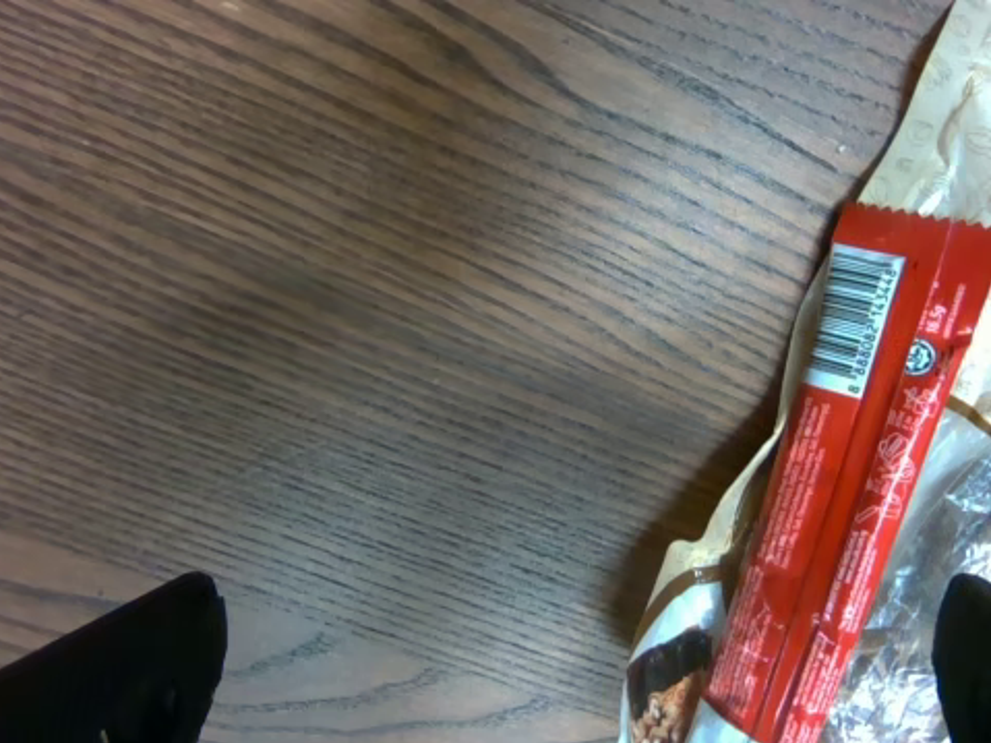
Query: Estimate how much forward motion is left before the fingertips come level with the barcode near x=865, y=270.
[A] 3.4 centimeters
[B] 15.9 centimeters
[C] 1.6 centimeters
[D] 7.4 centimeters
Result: D
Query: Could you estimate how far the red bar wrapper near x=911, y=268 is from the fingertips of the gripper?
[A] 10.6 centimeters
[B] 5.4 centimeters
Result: A
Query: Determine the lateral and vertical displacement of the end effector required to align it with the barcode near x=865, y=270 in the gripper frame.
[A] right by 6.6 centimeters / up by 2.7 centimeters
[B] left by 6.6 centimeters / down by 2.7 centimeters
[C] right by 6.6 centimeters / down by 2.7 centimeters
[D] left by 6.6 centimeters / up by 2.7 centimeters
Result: A
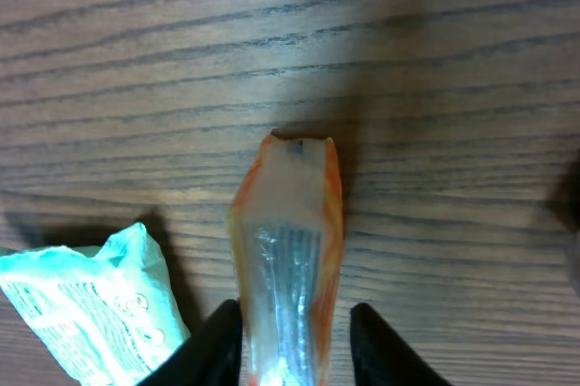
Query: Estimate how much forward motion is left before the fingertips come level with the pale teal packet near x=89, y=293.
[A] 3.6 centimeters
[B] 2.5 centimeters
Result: A
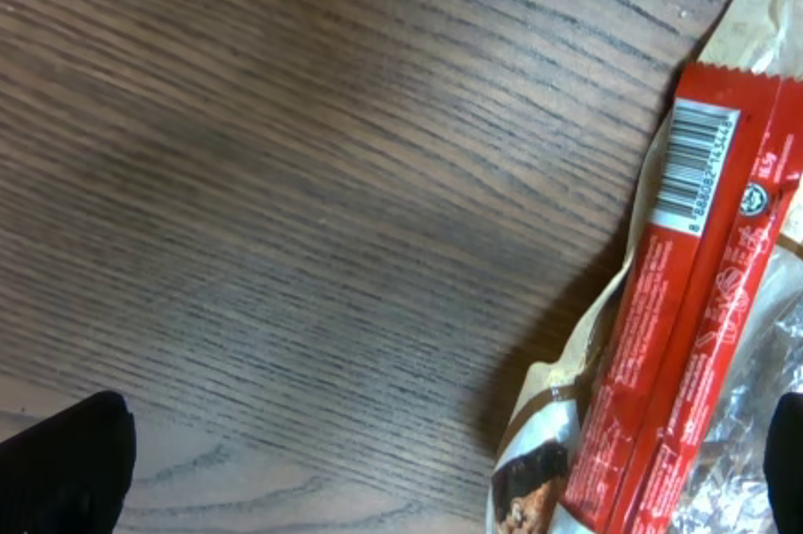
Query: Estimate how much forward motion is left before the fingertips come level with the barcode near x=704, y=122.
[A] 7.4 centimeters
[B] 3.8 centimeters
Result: A
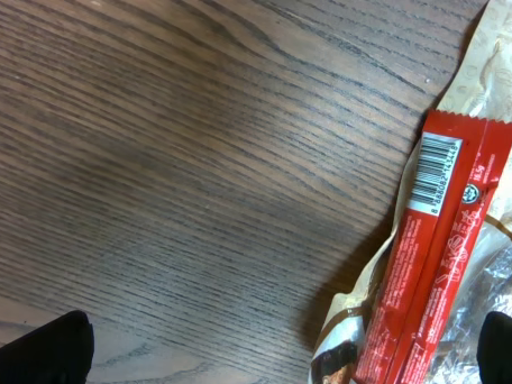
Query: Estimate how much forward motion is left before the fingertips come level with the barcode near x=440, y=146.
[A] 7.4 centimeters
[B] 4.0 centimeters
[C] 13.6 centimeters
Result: A
